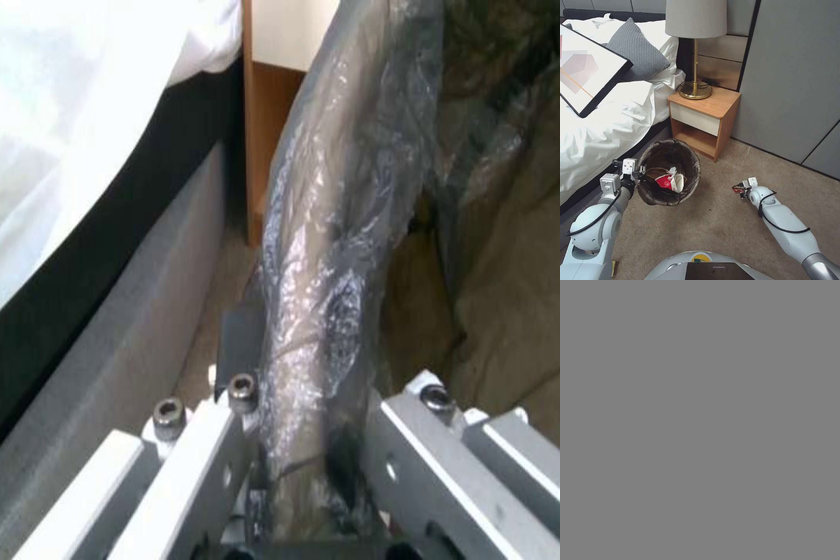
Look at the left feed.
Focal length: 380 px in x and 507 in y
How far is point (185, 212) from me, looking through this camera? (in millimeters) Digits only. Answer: 522
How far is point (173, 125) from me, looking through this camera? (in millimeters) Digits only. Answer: 461
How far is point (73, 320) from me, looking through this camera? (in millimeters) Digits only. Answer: 387
